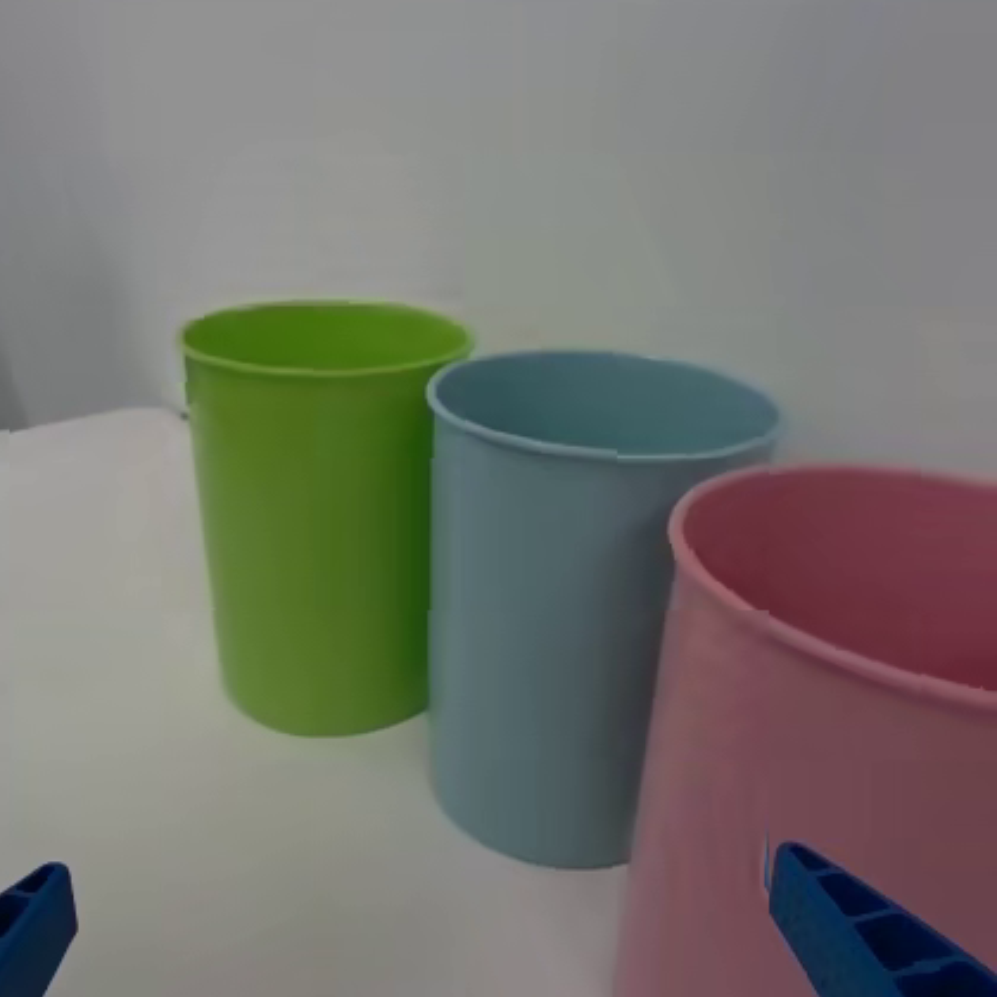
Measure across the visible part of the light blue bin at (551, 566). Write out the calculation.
True size ≈ 26.3 cm
Opposite edges: (456, 823), (622, 355)
Size in the image = sqrt((622 - 456)^2 + (823 - 355)^2) = 497 px
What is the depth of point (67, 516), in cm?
83.0
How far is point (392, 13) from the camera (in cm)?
61.7
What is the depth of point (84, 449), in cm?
97.6
